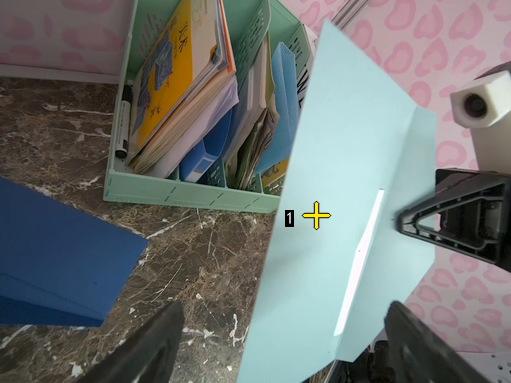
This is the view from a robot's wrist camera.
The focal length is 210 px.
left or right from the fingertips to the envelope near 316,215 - Right.
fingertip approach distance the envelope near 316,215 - 4.0 cm.
